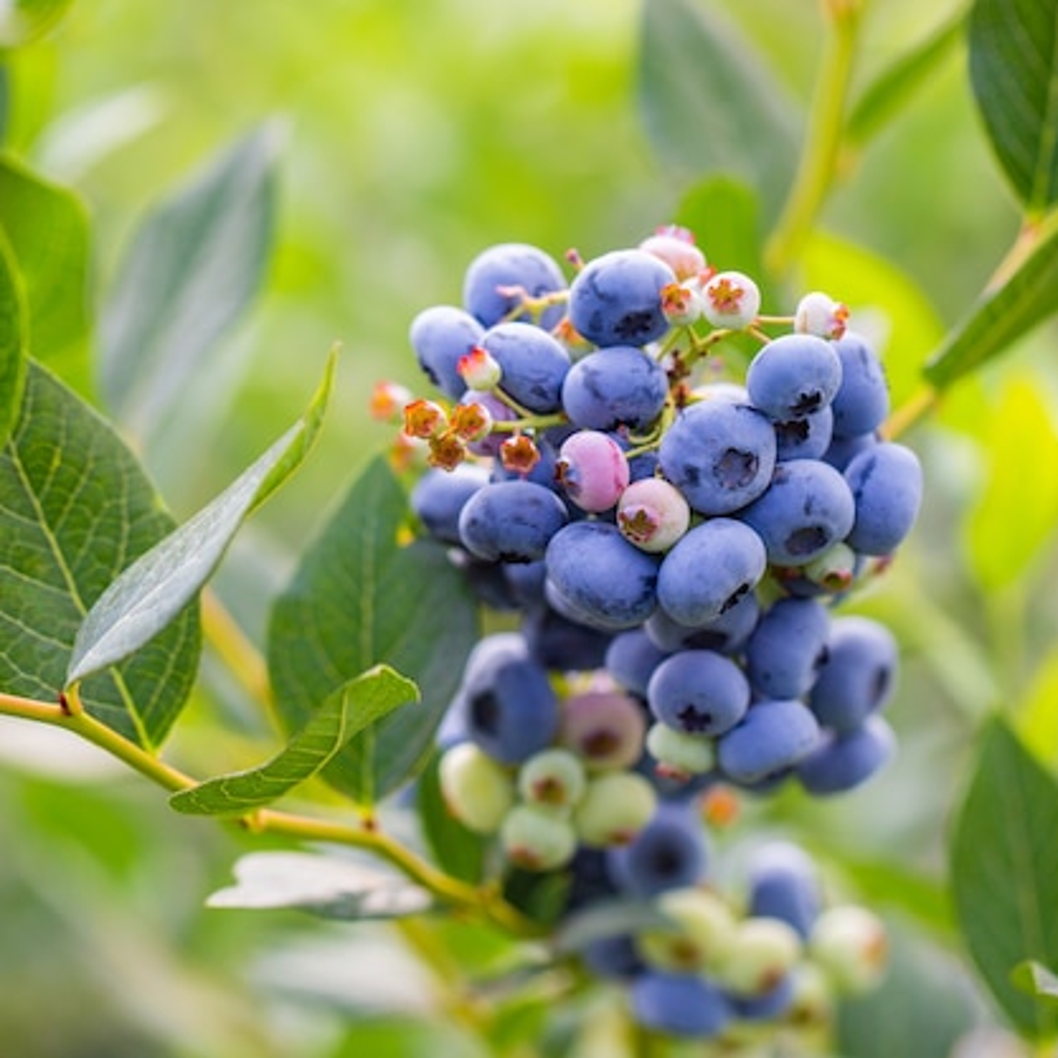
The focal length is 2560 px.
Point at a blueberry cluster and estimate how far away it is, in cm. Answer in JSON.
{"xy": [663, 594], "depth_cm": 32.7}
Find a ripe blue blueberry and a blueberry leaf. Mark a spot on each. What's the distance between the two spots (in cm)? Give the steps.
Ripe blue blueberry: pixel (853, 673), depth ≈ 37.0 cm
Blueberry leaf: pixel (189, 554), depth ≈ 31.8 cm
Gap across the image ≈ 8.9 cm
Depth gap = 37.0 - 31.8 = 5.2 cm
Total distance = sqrt(gap across the image^2 + depth gap^2) = sqrt(8.9^2 + 5.2^2) = 10.3 cm
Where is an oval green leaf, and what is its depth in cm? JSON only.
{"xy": [59, 564], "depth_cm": 34.2}
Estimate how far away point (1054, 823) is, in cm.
41.2
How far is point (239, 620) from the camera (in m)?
0.47
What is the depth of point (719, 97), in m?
0.46
